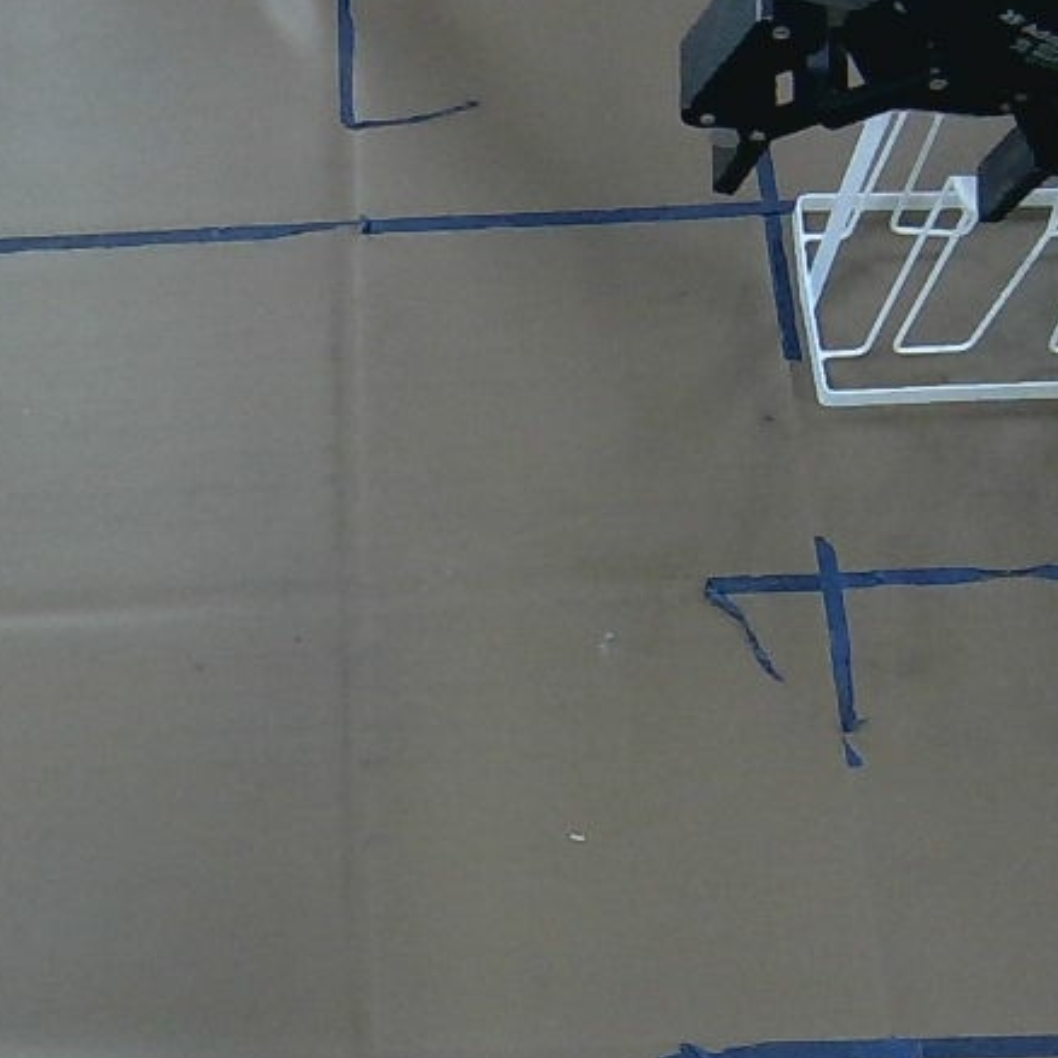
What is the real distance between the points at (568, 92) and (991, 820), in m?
0.49
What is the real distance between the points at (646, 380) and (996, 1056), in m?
0.39
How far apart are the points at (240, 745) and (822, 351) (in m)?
0.39
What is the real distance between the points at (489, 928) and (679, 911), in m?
0.09
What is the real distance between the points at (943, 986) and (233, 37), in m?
0.69
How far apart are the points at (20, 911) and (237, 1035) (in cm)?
12.4
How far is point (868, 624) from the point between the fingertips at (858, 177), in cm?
34.5
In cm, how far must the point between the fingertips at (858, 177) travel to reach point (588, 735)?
34.9
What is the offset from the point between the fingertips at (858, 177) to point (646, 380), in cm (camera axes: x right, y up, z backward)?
-0.1, -1.5, -36.3
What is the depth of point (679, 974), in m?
0.80
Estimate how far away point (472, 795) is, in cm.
83.6
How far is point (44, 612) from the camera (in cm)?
89.5
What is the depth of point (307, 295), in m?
0.96
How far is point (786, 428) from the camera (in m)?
0.91
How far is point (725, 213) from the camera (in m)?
0.97
